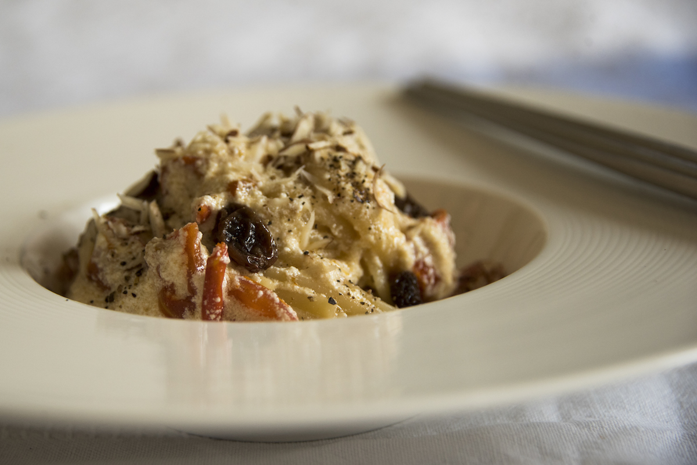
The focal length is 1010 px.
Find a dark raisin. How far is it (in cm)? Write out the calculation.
Location: (246, 238)
Edge pixels: (223, 208), (268, 267)
Span in the image = √((268 − 223)² + (267 − 208)²) = 74 px
True span ≈ 1.5 cm
Distance = focal length × true span ÷ span in the image = 1010 × 1.5 ÷ 74 = 20.5 cm
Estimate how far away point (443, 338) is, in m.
0.170
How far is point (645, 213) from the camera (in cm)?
22.9
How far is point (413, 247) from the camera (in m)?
0.232
